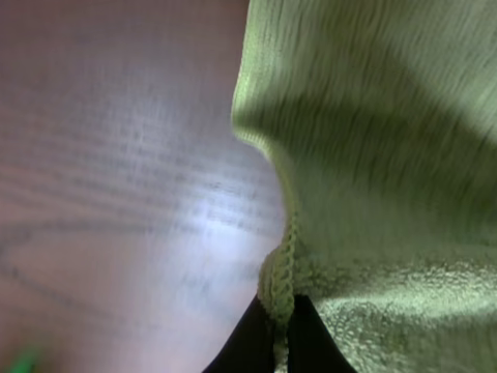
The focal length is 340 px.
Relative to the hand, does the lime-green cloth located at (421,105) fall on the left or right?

right

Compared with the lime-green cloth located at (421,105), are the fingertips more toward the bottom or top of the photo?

bottom

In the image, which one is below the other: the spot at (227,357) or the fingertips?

the spot at (227,357)

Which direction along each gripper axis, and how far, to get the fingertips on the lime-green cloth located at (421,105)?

56 millimetres right, 44 millimetres up and 59 millimetres forward

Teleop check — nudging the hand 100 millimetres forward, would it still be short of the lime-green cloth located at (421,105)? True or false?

false

